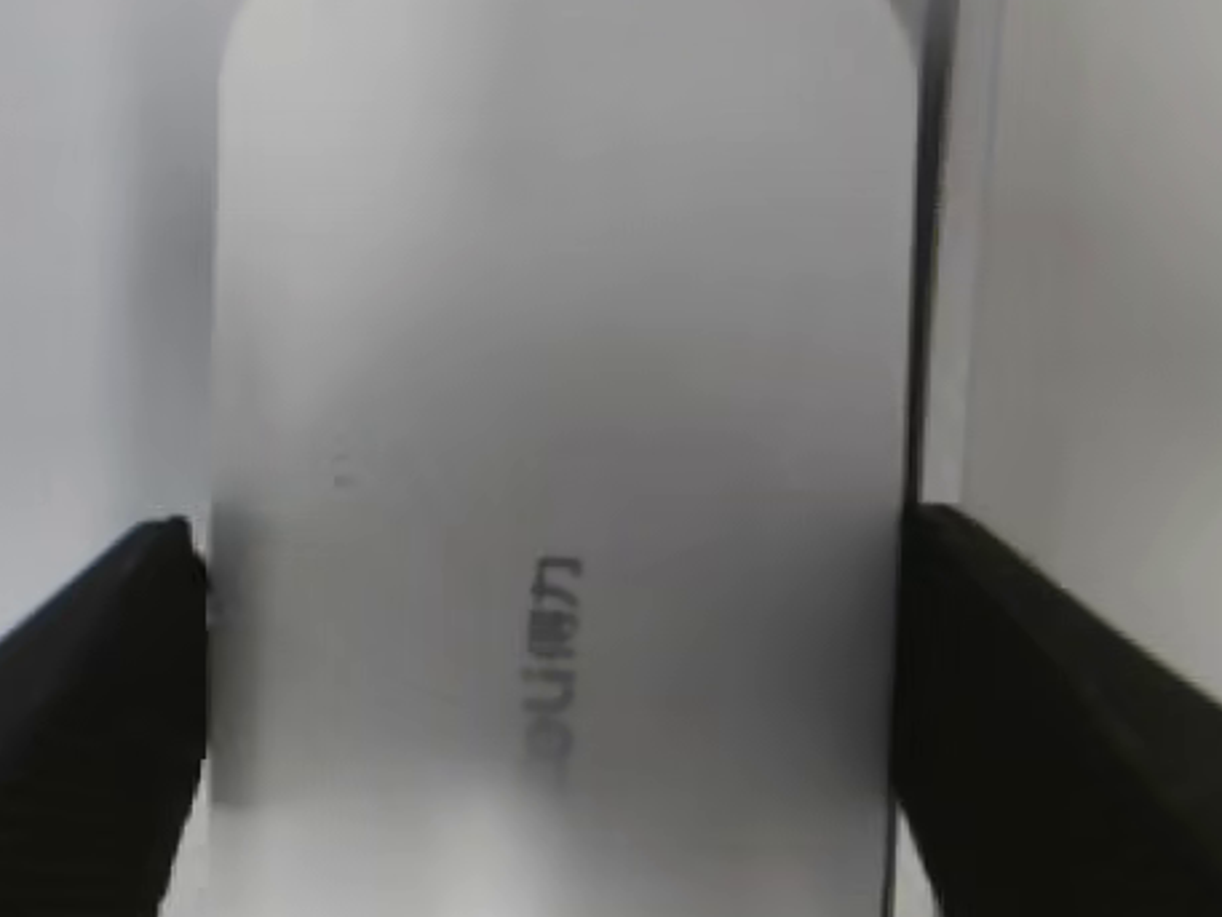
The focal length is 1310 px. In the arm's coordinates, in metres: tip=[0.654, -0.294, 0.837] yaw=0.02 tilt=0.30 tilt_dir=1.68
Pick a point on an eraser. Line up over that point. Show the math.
Eraser: pixel (560, 348)
Where the gripper would land: (541, 600)
Gap right in the image ~ 0.002 m
Gap up in the image ~ 0.025 m
Image right, in the arm's axes = (cos(yaw), sin(yaw)) = (cos(0.02), sin(0.02)) = (1.000, 0.020)
Image up, in the arm's axes = (-sin(yaw), cos(yaw)) = (-0.020, 1.000)
Move = gap right * image right + gap up * image up = 0.002 * (1.000, 0.020) + 0.025 * (-0.020, 1.000) = (0.002, 0.025) m
Goal = tip + move = (0.654, -0.294) + (0.002, 0.025) = (0.656, -0.269) m
Distance to move = sqrt(0.002**2 + 0.025**2) = 0.025 m
Lined up before moving (within 0.02 m)? 0.025 >= 0.02, so no
